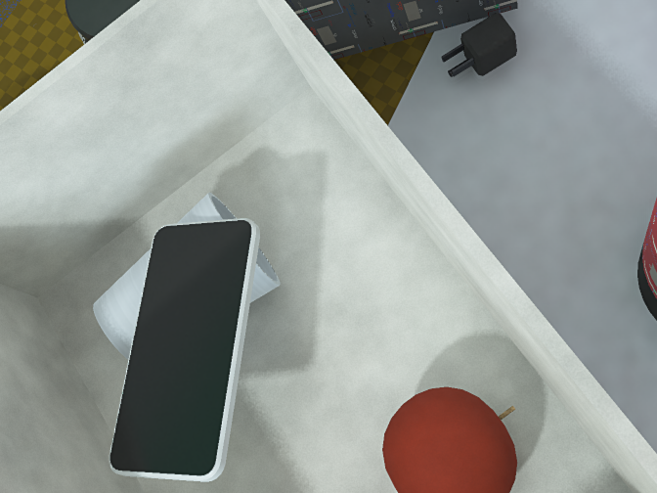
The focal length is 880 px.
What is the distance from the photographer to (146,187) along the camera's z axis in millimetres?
595

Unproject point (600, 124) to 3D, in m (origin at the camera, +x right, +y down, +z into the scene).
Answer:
(0.172, -0.077, 0.558)

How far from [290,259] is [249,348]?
0.211ft

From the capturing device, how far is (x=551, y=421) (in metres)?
0.52

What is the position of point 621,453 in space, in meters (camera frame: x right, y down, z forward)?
(0.128, 0.091, 0.388)

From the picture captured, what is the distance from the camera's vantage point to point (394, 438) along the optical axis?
1.552 feet

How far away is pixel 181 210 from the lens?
61.5 centimetres

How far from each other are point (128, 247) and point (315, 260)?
0.14 metres

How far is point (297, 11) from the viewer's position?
554 mm

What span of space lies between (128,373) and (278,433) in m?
0.11

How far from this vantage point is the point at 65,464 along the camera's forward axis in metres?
0.50

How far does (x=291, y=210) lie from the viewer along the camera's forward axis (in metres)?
0.59

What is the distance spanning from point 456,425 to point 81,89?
10.66 inches

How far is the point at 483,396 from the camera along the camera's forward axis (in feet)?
1.74

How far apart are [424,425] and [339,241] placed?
15.7cm

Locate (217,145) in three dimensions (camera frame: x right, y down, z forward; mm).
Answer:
(-76, -70, 605)

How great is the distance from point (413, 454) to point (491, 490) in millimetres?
44

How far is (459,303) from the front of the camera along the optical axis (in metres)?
0.55
